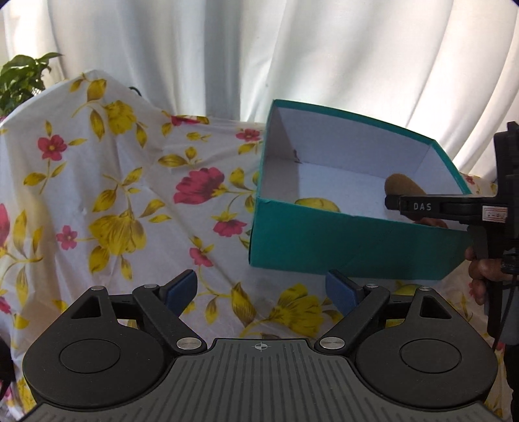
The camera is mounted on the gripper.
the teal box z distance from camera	341mm
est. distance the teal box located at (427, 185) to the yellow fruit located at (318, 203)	239mm
